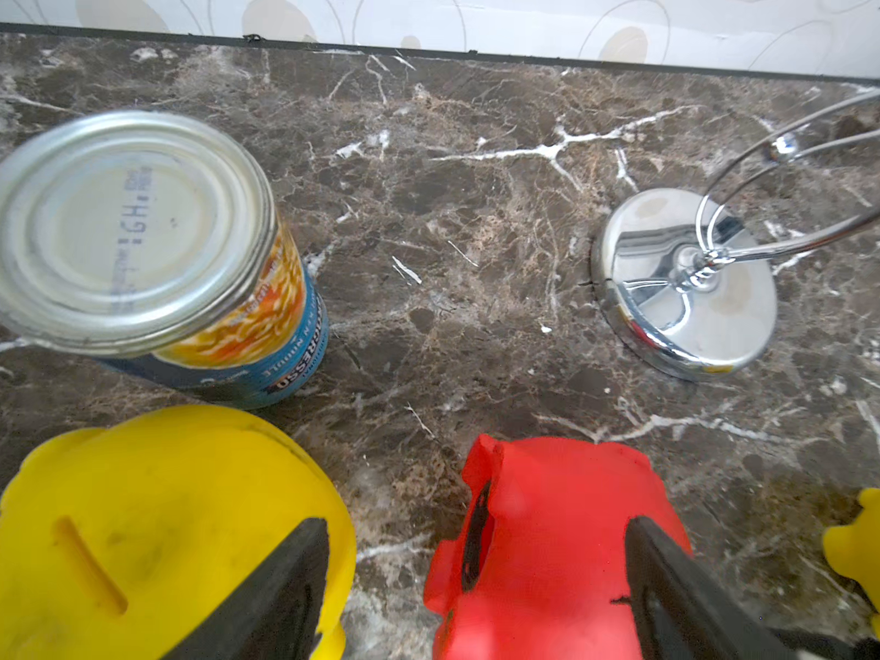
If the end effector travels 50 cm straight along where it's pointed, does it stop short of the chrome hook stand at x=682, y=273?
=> no
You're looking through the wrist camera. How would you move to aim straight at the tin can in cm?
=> left by 10.9 cm, then up by 5.5 cm
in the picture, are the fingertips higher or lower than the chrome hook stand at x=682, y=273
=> lower
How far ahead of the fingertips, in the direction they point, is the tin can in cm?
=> about 5.2 cm
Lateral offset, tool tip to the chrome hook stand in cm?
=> right by 15.3 cm
